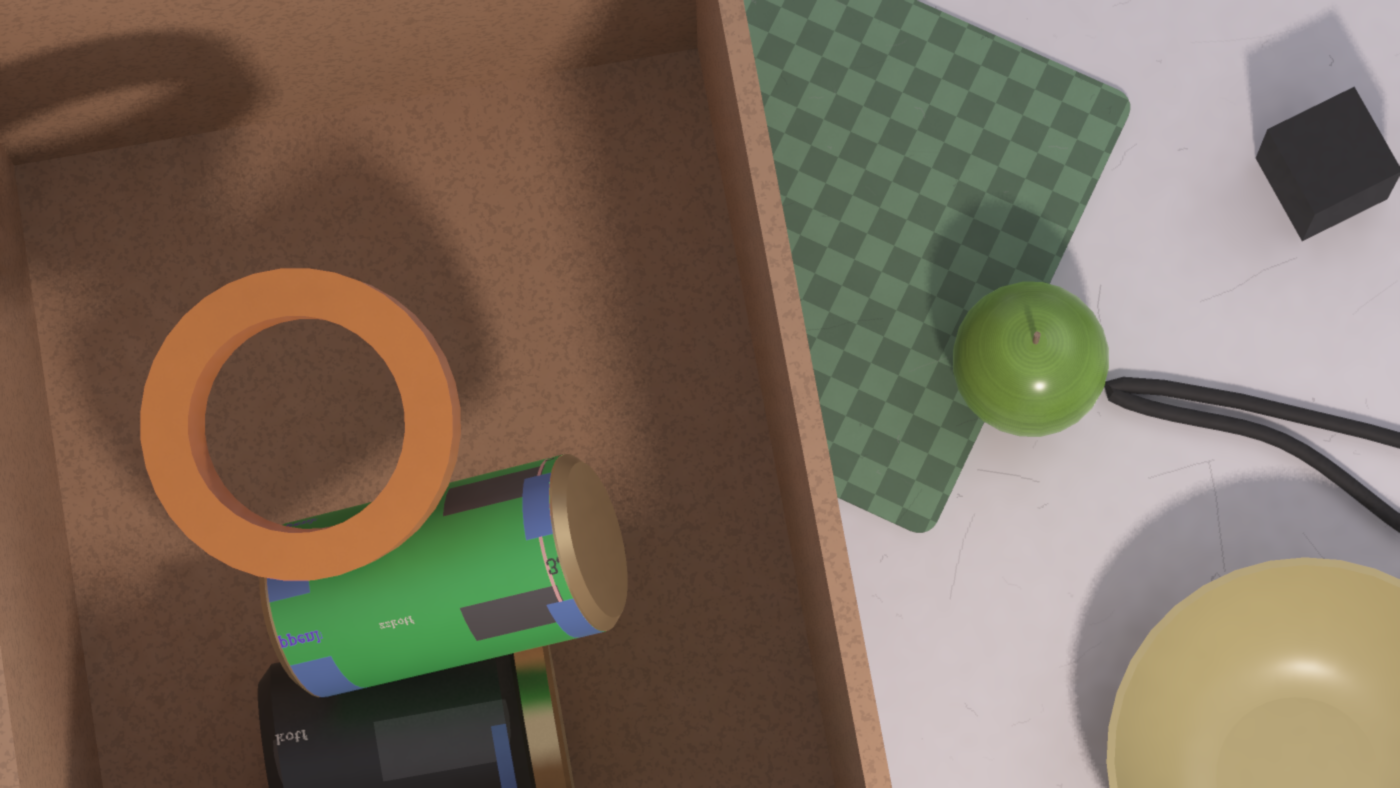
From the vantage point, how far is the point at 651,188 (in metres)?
1.677

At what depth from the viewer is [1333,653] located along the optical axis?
162.3 cm

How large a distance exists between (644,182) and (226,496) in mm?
280

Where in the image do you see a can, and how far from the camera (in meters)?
(459, 582), 1.483 meters

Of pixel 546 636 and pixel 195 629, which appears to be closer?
pixel 546 636

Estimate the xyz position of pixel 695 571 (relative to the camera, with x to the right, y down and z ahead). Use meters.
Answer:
(-0.002, 0.070, 1.639)

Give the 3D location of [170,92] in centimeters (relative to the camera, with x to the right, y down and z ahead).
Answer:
(-20.9, -11.9, 162.9)

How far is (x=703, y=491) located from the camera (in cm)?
164.7

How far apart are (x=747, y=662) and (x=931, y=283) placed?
0.173 m

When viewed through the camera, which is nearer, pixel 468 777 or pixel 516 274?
pixel 468 777

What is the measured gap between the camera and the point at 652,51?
66.33 inches

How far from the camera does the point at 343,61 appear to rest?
1630mm

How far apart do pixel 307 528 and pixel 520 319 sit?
0.600 feet

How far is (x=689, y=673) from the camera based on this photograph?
162.9cm

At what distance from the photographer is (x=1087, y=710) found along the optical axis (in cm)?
163.0

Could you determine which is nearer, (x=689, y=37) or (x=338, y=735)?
(x=338, y=735)

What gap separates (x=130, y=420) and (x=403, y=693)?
0.192 m

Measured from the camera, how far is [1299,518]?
164.7 cm
